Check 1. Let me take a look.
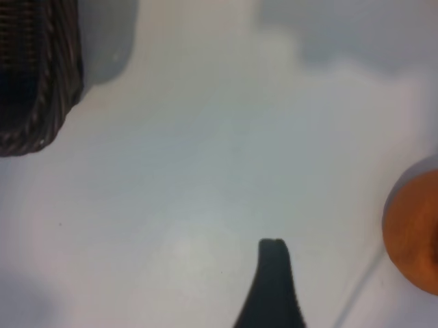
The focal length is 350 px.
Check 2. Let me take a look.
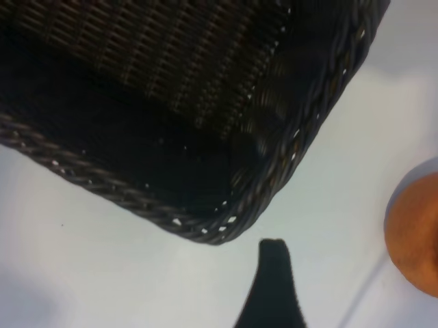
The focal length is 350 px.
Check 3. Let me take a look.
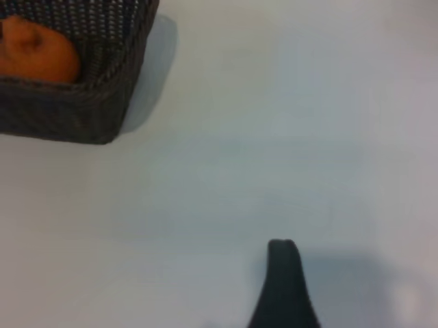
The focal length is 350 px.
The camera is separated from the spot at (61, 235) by 13.0 inches.
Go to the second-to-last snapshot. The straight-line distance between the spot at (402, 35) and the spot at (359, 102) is 2.7 inches.
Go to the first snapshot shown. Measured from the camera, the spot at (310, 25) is 12.4 inches away.
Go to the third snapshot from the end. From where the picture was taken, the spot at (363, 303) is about 12.7 inches away.
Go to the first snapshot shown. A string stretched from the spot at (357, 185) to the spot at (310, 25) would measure 5.9 inches.
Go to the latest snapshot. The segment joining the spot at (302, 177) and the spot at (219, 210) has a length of 3.7 inches.
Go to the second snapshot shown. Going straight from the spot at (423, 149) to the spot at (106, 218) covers 11.6 inches.
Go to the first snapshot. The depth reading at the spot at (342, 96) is 12.5 inches.
